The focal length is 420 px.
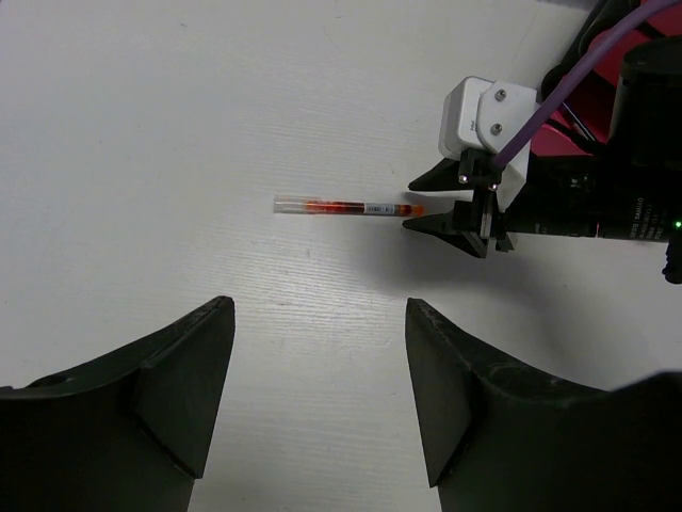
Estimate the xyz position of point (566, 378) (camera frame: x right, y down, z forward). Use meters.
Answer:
(0.219, 0.111, 0.389)

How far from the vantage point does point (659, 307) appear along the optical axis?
423 mm

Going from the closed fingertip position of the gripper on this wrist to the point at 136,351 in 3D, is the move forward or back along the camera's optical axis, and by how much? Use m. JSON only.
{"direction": "back", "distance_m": 0.056}

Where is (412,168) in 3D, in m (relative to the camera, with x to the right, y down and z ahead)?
(0.081, -0.093, 0.422)

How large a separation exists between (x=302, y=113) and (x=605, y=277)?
35.0cm

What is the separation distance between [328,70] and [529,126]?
0.28 meters

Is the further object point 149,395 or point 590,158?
point 590,158

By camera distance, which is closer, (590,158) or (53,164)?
(590,158)

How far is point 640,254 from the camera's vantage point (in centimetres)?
43.6

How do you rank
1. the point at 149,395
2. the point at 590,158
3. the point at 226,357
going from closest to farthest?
the point at 149,395 → the point at 226,357 → the point at 590,158

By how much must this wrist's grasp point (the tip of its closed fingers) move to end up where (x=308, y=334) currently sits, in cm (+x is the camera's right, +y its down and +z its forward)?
(-1.6, 4.8, 21.5)

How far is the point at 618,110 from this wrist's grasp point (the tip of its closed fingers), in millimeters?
216

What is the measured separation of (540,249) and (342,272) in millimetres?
205

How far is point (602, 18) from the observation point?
1.221 feet

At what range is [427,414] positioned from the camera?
0.11 metres

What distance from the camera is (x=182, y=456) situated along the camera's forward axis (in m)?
0.10

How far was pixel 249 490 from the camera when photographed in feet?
1.07

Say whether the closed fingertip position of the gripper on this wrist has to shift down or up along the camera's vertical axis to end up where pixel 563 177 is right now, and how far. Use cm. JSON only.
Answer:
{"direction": "up", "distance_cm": 7.1}

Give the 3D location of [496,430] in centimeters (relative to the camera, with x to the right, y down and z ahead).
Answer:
(2.5, 2.6, 6.5)

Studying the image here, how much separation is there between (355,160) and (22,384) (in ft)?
1.12

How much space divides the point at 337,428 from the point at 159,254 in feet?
0.70

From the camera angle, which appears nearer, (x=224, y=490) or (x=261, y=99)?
(x=224, y=490)

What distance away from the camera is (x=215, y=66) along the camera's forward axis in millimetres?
419

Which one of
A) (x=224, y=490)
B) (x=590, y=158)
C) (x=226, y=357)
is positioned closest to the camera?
(x=226, y=357)

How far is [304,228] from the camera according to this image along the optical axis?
389mm

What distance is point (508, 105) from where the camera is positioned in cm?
22.5

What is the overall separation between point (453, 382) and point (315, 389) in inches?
11.09
